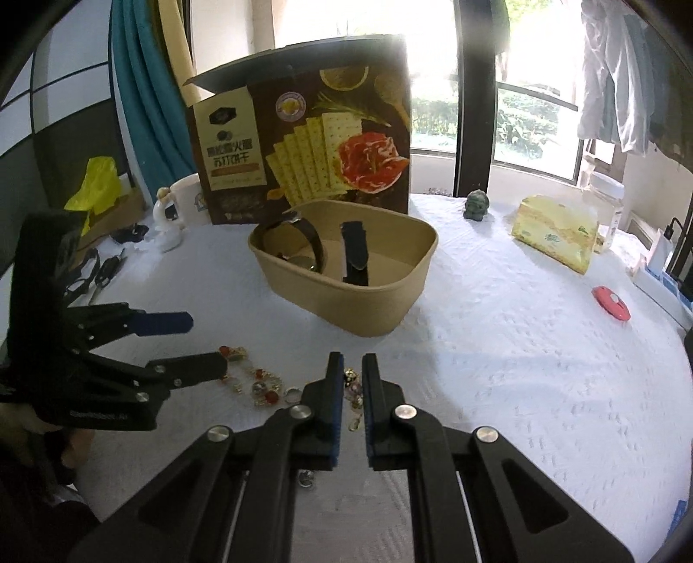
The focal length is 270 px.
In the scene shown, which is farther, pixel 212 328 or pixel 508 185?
pixel 508 185

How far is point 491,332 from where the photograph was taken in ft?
0.65

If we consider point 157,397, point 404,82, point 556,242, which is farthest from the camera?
point 556,242

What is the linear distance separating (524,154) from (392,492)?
2.24 meters

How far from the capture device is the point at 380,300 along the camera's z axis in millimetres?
180

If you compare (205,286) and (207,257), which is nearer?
(205,286)

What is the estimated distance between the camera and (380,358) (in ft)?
0.63

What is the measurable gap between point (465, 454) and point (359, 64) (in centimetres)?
34.0

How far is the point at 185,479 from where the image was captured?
46mm

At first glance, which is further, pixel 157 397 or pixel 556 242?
pixel 556 242

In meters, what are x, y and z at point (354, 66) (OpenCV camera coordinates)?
(0.004, -0.251, 0.219)

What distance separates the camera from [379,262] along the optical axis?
275 millimetres

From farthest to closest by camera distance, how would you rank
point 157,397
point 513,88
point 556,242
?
point 513,88
point 556,242
point 157,397

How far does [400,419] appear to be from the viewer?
0.243ft

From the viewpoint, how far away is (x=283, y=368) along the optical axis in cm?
19.1

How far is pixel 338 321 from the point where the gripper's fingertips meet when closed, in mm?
85

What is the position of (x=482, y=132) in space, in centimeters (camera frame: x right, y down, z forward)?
(26.7, -32.0, 42.0)

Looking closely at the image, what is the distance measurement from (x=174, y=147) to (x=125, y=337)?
50.3 cm

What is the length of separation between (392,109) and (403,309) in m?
0.23

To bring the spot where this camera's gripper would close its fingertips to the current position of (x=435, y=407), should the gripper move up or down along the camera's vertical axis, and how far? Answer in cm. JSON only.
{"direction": "down", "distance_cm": 4.0}

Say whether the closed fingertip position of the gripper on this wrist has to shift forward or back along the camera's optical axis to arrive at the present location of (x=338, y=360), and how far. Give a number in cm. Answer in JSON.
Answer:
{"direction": "back", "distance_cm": 2.0}

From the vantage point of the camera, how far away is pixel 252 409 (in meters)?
0.16

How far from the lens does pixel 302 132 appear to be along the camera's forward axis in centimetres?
28.3

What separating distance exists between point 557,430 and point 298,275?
22.4 centimetres

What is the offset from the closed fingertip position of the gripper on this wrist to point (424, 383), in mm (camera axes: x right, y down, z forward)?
(50, 28, 42)

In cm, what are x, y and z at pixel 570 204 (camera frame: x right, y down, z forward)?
(28.6, -11.1, 24.2)

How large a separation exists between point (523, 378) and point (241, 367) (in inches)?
8.55
